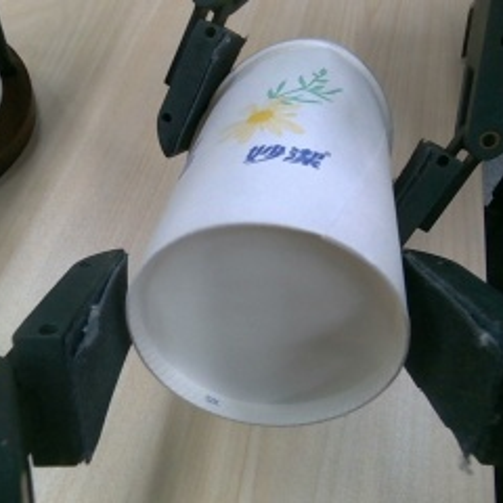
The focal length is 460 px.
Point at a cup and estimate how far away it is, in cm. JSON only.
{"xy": [265, 309], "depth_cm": 8.5}
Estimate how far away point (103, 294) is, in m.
0.08
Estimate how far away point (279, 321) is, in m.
0.09
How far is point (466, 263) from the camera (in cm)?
20.2
